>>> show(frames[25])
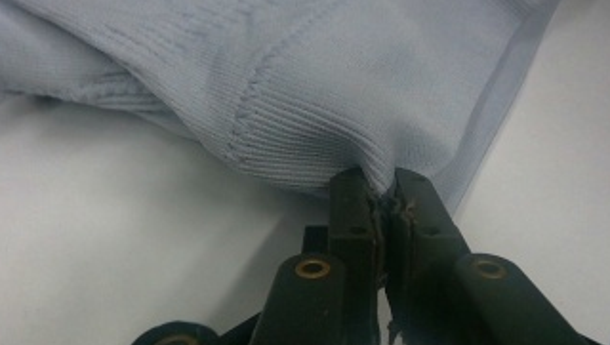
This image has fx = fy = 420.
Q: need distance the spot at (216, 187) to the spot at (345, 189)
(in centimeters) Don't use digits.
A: six centimetres
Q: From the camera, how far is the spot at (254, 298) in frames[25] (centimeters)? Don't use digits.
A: twelve centimetres
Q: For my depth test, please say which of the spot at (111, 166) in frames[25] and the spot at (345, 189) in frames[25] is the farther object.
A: the spot at (111, 166) in frames[25]
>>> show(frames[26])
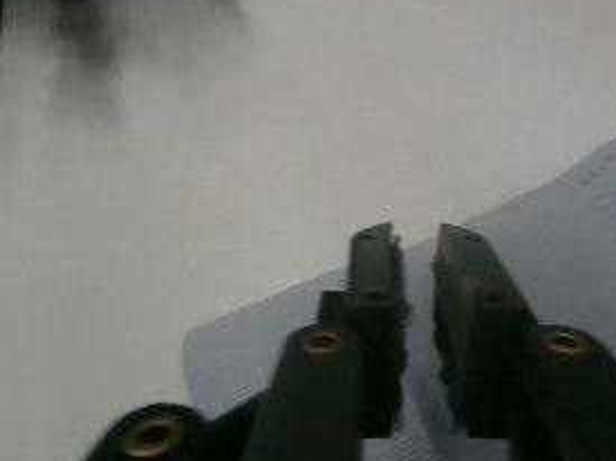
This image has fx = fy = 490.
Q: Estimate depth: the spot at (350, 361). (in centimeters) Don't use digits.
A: seven centimetres
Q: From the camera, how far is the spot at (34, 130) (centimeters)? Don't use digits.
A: twenty-nine centimetres
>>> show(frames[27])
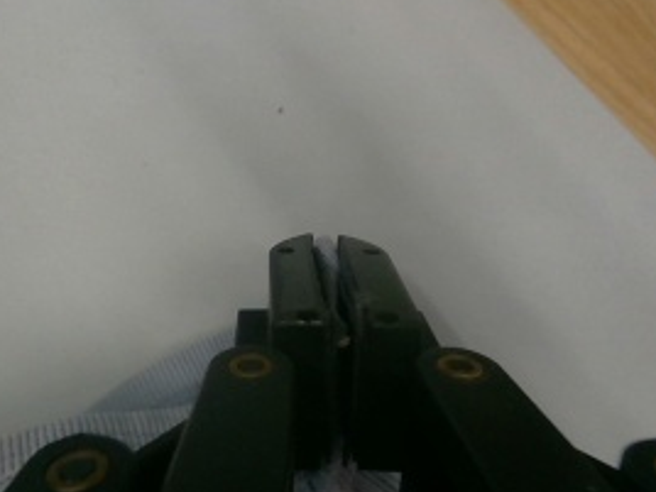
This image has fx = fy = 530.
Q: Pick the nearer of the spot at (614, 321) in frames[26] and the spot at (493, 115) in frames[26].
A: the spot at (614, 321) in frames[26]
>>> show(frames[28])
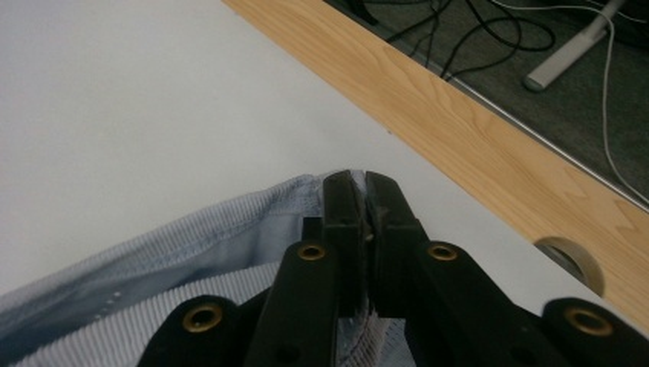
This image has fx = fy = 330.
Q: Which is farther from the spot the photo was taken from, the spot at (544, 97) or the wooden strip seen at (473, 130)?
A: the spot at (544, 97)
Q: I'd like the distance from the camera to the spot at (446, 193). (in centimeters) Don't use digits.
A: twenty-three centimetres
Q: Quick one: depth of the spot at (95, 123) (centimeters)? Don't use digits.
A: twenty-six centimetres
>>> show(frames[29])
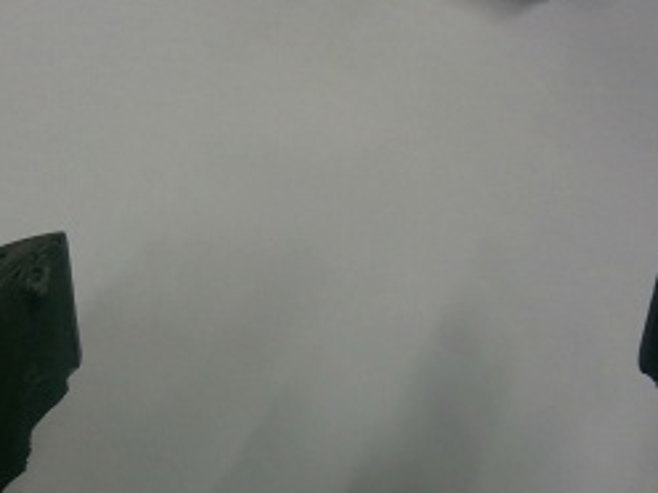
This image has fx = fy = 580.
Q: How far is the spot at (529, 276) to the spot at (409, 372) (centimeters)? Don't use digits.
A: five centimetres
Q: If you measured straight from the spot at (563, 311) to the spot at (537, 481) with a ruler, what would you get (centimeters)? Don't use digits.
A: five centimetres
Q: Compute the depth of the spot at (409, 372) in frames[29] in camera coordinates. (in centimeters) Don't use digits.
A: sixteen centimetres
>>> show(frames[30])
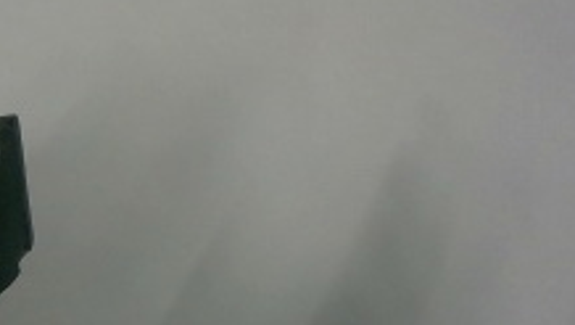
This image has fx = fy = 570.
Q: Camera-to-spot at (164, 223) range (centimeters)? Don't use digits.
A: fifteen centimetres
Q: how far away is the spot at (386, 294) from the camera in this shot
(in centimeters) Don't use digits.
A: fifteen centimetres
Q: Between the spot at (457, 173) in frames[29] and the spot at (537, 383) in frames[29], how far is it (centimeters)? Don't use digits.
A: seven centimetres
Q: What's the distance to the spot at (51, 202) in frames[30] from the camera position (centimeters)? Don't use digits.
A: fifteen centimetres
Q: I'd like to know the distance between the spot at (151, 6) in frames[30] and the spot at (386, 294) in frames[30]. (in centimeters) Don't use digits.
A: eleven centimetres
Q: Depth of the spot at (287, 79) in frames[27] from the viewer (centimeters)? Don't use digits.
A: fifteen centimetres
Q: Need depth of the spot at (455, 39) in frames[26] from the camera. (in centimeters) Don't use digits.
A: twenty-eight centimetres
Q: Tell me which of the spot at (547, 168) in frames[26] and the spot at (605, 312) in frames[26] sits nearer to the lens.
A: the spot at (605, 312) in frames[26]
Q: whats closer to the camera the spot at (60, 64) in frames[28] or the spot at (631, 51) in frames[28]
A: the spot at (60, 64) in frames[28]
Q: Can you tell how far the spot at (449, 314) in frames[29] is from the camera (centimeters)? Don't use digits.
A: seventeen centimetres
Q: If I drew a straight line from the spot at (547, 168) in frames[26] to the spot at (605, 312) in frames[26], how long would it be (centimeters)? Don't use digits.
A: twelve centimetres
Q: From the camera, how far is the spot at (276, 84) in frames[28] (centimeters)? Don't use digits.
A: twenty-eight centimetres
